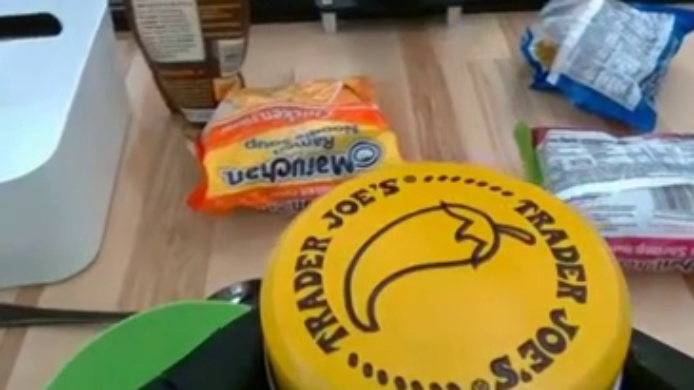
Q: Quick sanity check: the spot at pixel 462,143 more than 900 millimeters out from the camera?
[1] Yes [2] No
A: [2]
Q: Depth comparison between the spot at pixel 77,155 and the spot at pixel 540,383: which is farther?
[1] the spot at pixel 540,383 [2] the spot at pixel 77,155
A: [2]
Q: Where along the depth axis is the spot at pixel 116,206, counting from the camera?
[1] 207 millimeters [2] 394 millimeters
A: [2]
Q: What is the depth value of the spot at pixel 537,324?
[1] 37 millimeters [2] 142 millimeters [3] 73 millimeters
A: [3]
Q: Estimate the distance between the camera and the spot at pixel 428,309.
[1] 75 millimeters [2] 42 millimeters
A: [1]
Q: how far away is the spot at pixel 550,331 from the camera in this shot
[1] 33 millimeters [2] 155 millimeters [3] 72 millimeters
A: [3]
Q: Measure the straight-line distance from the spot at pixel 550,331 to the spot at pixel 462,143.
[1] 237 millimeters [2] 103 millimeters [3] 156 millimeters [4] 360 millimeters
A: [4]
